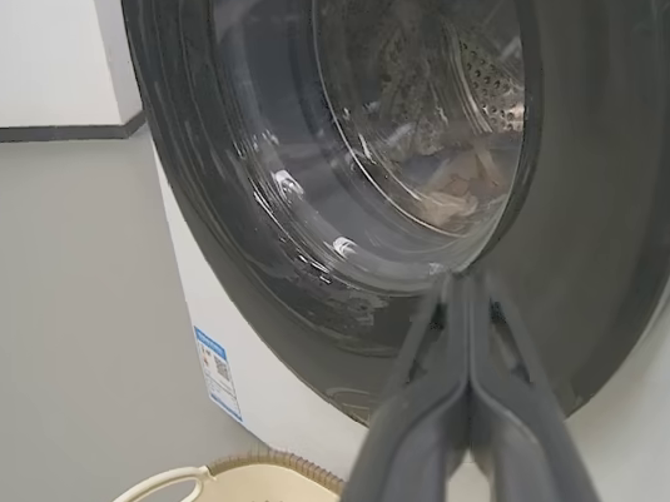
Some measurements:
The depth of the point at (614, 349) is 25.1 cm.
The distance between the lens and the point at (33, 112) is 173.2 cm.
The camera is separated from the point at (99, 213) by 131.2 cm.
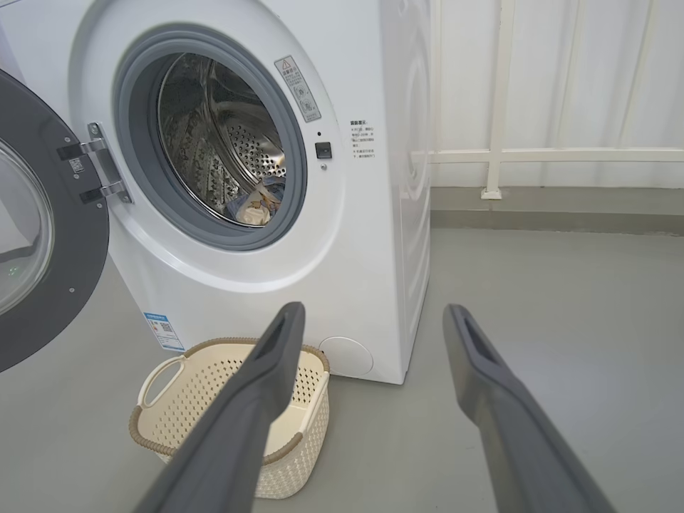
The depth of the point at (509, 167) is 124.3 cm.
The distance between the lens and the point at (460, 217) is 119.4 cm.
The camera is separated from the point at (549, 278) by 90.0 cm.
